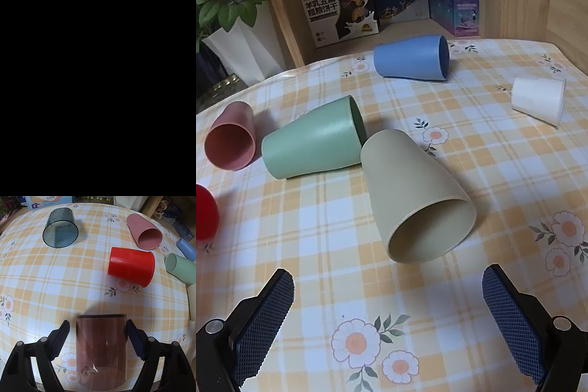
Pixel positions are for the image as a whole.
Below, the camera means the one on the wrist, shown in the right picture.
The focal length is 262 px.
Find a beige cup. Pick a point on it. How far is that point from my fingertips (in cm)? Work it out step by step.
Where the fingertips would meet: at (387, 275), depth: about 12.9 cm
Beige cup: at (416, 197), depth: about 16.4 cm
Ahead = object depth - fingertip depth = 16.4 - 12.9 = 3.5 cm
Right of the fingertips: about 1.8 cm
Down from the fingertips: about -4.0 cm
Total distance = sqrt(ahead^2 + right^2 + down^2) = sqrt(3.5^2 + 1.8^2 + (-4.0)^2) = 5.6 cm
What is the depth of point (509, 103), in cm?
31.4
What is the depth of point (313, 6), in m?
0.490
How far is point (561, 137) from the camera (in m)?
0.266
